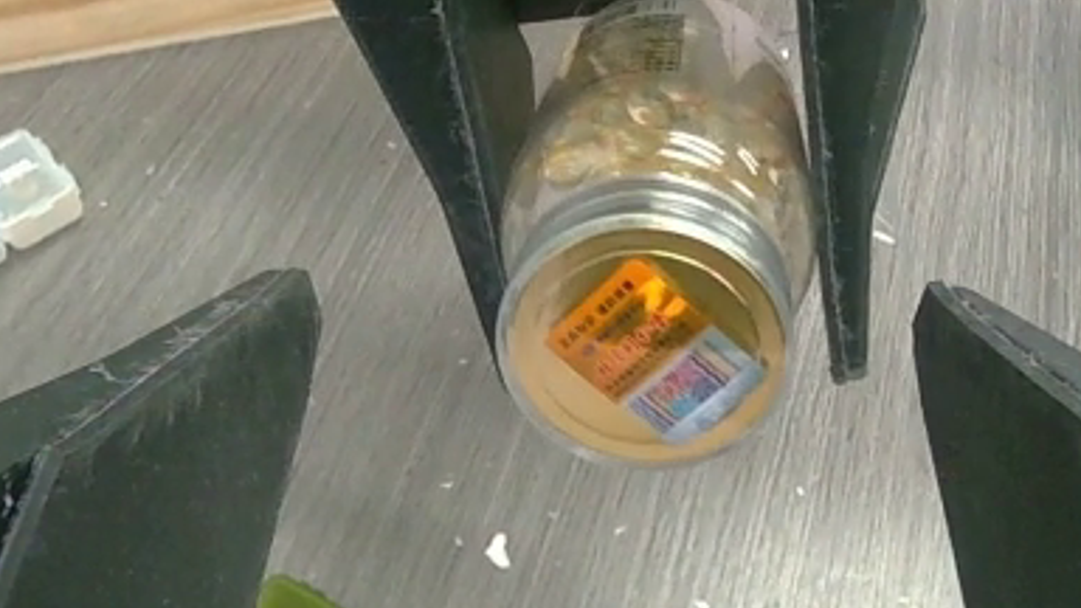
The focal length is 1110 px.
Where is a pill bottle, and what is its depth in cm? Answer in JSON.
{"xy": [662, 198], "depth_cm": 14.7}
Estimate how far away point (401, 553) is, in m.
0.331
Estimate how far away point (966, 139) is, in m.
0.456
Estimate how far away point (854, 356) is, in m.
0.181
